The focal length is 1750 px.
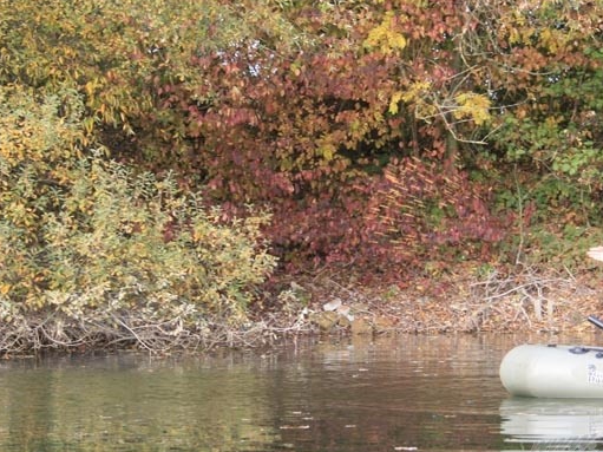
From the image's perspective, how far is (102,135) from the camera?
2208 cm

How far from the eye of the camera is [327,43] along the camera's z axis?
20.9 m

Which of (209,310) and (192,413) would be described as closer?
(192,413)

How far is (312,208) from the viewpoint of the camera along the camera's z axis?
74.8 feet

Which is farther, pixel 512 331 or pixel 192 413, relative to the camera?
pixel 512 331

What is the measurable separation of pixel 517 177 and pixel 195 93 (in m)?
5.62

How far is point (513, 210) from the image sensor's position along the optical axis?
2363 cm

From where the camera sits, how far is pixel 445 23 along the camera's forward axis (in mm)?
21261

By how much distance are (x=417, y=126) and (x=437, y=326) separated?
3798 millimetres

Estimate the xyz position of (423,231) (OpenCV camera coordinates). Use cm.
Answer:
(160, 8, 2302)

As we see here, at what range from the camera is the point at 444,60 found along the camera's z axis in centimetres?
2243

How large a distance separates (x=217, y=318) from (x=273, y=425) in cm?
679

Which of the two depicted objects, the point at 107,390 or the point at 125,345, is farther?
the point at 125,345

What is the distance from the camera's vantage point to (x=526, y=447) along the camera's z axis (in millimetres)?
11021

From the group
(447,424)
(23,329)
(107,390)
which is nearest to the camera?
(447,424)

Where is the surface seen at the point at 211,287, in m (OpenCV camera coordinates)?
(-0.96, 0.66, 18.79)

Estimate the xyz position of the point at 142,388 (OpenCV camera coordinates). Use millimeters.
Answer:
(-1324, 1354, 14591)

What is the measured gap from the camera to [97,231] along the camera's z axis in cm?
1781

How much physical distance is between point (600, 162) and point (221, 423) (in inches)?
480

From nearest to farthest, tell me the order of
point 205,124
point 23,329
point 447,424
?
point 447,424, point 23,329, point 205,124

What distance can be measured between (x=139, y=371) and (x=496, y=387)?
3.56 m

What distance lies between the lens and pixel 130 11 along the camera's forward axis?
1872cm

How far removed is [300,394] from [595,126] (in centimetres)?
1088
